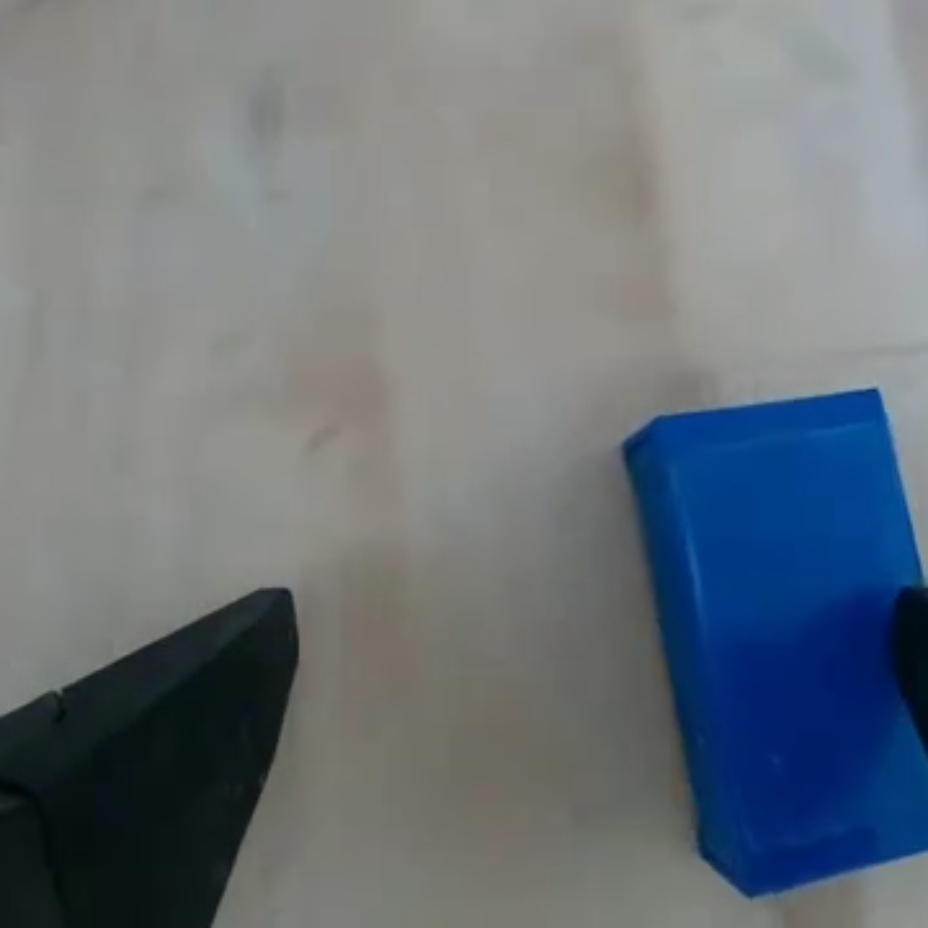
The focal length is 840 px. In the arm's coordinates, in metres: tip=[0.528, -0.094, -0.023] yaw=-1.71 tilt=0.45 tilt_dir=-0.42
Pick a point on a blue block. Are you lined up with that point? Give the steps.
Blue block: at (790, 619)
Spot straight below the gripper: (568, 609)
Error right in the picture ≈ 0.026 m
Error up in the picture ≈ 0.000 m
Picture right, in the arm's axes = (cos(yaw), sin(yaw)) = (cos(-1.71), sin(-1.71)) = (-0.139, -0.990)
Picture up, in the arm's axes = (-sin(yaw), cos(yaw)) = (0.990, -0.139)
Move = error right × picture right + error up × picture up = 0.026 × (-0.139, -0.990) + 0.000 × (0.990, -0.139) = (-0.004, -0.026) m
New position = tip + move = (0.528, -0.094) + (-0.004, -0.026) = (0.524, -0.120) m
Distance to move = √((-0.004)² + (-0.026)²) = 0.026 m
Lined up (within 0.02 m)? 0.026 ≥ 0.02, so no
